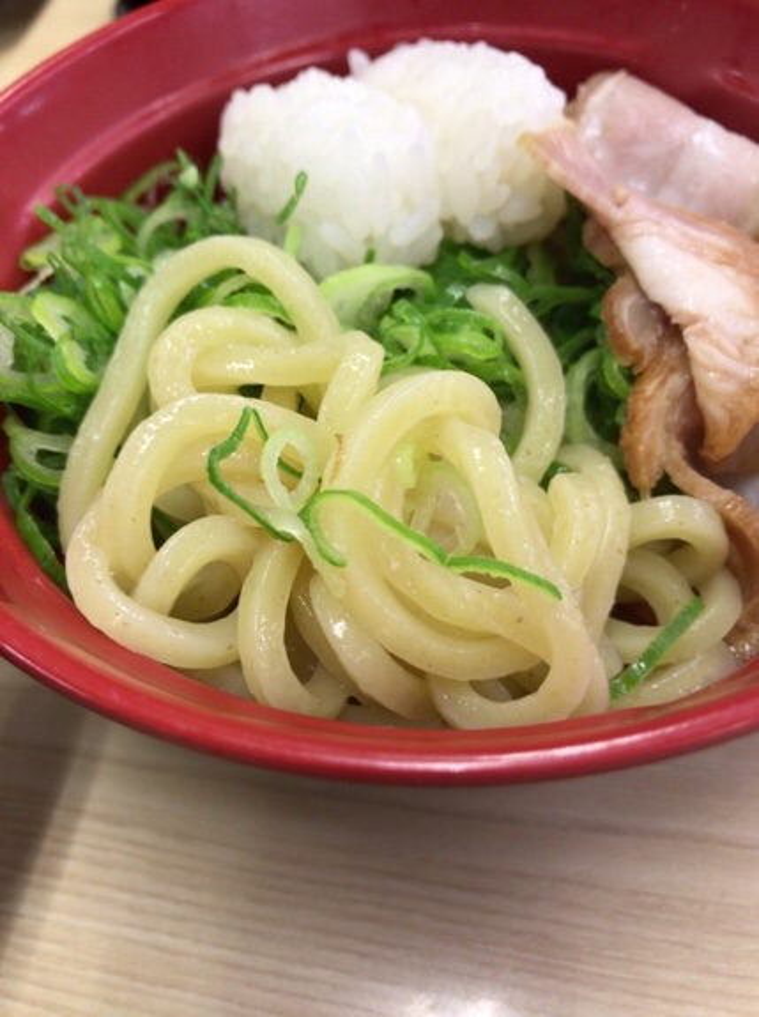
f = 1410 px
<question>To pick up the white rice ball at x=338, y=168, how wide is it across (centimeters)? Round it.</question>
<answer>4 centimeters.</answer>
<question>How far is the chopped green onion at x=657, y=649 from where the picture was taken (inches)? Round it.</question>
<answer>8 inches.</answer>
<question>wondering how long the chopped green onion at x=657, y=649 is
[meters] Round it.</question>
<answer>0.02 meters.</answer>
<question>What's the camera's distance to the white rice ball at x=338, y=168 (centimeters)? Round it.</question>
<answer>23 centimeters.</answer>
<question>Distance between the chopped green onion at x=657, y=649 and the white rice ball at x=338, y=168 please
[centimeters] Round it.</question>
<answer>10 centimeters.</answer>
